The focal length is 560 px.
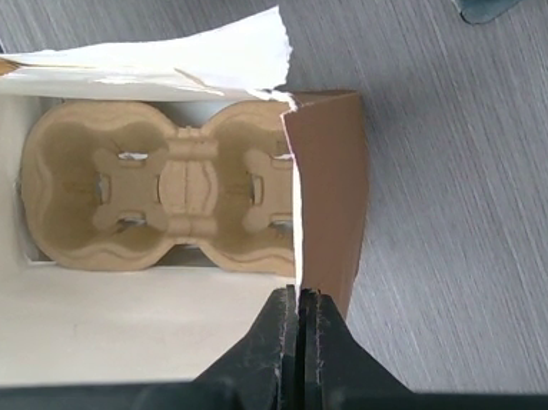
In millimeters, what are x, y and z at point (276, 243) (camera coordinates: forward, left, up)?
(343, -2, -24)

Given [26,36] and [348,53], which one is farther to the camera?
[26,36]

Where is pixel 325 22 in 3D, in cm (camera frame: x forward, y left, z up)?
(36.9, -3.4, 11.8)

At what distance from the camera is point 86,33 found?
1.306ft

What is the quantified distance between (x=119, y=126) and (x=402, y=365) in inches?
9.98

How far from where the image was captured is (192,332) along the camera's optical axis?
0.977 ft

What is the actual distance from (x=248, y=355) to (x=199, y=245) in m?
0.253

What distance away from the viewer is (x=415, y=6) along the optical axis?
0.357 metres

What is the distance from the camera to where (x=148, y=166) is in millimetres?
358

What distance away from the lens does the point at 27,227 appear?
357mm

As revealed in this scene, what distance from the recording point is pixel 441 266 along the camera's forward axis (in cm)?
38.2

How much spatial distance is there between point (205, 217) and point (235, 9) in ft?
0.464

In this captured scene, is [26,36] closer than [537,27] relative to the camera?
No

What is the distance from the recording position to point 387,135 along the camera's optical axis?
0.374 m

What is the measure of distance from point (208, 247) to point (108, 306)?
0.217 feet

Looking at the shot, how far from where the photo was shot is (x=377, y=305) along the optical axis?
0.395 metres

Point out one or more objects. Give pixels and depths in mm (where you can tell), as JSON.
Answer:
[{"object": "bag wall", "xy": [70, 369]}, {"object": "pulp cup carrier", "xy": [169, 189], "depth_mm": 349}]
